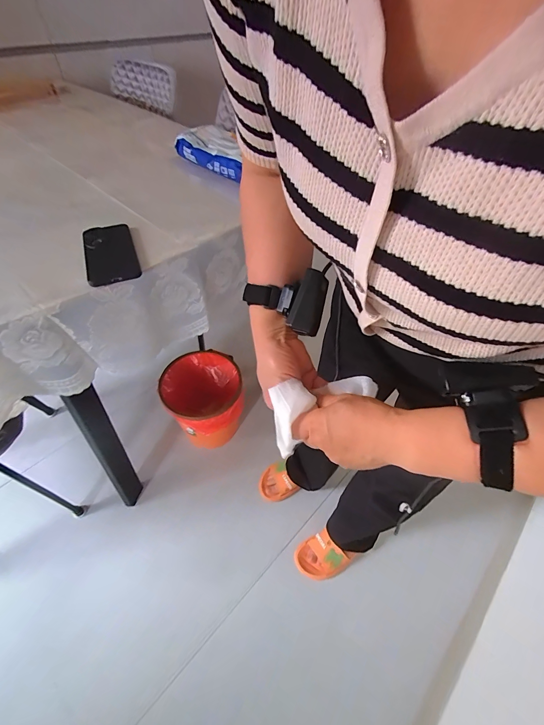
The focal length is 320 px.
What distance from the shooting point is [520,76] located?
11.2 centimetres

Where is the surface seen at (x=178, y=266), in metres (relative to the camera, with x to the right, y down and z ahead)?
(-0.160, -0.164, 0.545)

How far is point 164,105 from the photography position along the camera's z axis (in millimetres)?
1093

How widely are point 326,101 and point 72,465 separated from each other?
124.1 centimetres

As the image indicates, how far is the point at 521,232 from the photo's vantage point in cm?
13.2

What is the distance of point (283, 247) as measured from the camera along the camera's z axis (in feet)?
1.208

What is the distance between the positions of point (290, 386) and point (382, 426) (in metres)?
0.106

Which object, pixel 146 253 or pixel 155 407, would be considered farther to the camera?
pixel 155 407

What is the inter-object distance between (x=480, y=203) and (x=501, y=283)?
0.038 m

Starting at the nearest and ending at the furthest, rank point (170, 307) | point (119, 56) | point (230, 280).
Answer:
point (170, 307) < point (230, 280) < point (119, 56)

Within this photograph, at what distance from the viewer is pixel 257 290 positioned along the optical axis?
37.8cm

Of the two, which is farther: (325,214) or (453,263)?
(325,214)

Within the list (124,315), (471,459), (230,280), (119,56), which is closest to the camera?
(471,459)

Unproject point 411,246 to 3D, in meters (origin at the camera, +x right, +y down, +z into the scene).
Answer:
(0.077, -0.064, 0.176)

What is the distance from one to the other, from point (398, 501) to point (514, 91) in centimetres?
62.7

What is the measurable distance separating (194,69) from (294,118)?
1316 millimetres

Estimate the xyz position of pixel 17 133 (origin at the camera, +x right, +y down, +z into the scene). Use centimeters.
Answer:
(-70.2, -63.0, 87.8)

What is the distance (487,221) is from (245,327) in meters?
1.176

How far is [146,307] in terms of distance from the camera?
0.552 meters

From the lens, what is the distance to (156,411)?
123.6cm

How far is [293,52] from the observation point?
0.542 feet

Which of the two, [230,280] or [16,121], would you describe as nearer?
[230,280]

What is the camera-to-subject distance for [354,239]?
0.663 ft
